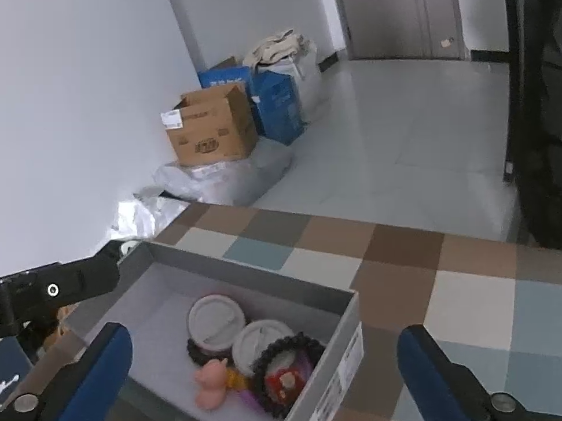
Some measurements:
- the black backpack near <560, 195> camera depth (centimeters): 31.9
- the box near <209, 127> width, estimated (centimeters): 29.4
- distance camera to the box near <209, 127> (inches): 44.2
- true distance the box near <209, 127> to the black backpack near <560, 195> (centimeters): 100.9
